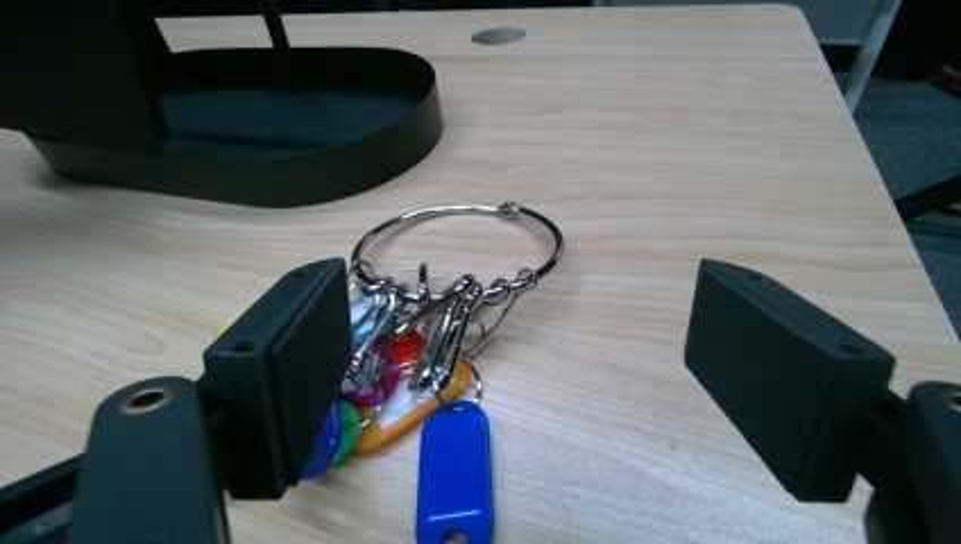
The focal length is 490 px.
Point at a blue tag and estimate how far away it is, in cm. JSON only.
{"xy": [454, 486], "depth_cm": 13.6}
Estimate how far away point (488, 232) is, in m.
0.23
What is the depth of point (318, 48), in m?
0.36
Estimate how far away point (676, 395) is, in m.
0.16
